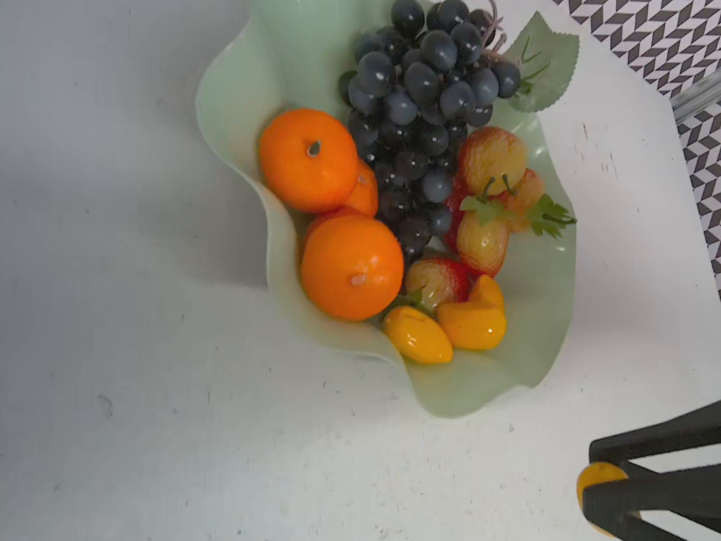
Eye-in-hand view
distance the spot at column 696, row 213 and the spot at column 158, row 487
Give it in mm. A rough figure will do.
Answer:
~737 mm
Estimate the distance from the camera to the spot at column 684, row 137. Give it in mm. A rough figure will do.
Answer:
~699 mm
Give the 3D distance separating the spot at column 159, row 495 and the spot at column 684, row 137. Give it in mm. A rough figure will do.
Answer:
~868 mm
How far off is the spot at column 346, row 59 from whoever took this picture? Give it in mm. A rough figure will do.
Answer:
~263 mm
